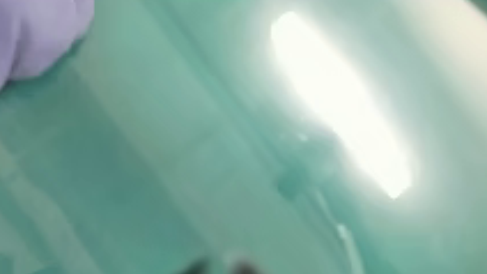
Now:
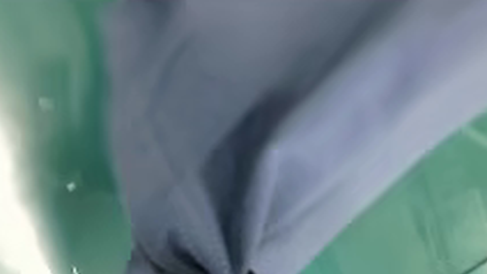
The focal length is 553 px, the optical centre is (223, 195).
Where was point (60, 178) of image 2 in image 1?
out of view
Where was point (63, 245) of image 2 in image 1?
out of view
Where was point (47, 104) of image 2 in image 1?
out of view
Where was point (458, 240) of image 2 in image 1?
out of view
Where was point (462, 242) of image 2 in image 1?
out of view
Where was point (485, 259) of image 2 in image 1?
out of view
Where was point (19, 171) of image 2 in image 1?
out of view
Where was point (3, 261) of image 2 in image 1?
out of view
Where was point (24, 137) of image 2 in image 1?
out of view
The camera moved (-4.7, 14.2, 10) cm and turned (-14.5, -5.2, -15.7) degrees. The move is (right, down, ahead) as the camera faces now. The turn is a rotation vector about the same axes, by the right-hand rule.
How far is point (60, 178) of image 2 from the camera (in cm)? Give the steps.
In image 1: out of view, so can't triangulate
Depth ≈ 34.2 cm
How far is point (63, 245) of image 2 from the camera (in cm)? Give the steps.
In image 1: out of view, so can't triangulate
Depth ≈ 35.1 cm
